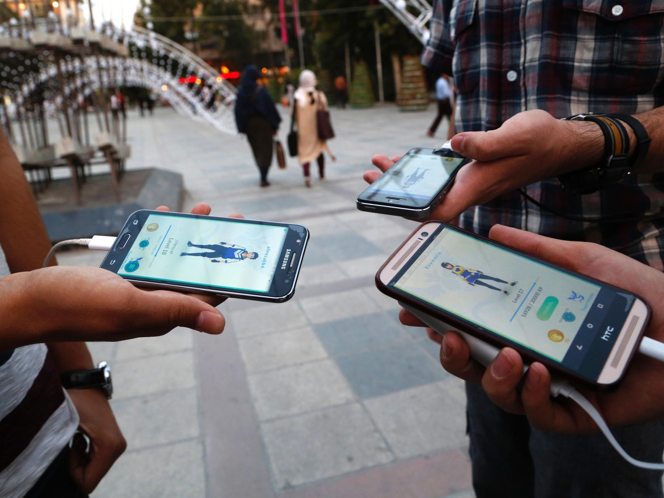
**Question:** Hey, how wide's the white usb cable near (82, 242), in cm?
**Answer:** 0.4 centimetres

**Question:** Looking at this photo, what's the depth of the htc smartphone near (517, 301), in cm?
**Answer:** 39.4 centimetres

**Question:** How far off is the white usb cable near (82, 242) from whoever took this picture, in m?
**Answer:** 0.426 metres

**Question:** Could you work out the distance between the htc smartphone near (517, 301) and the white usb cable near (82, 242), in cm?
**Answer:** 26.5 centimetres

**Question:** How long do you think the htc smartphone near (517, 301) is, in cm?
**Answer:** 14.9 centimetres

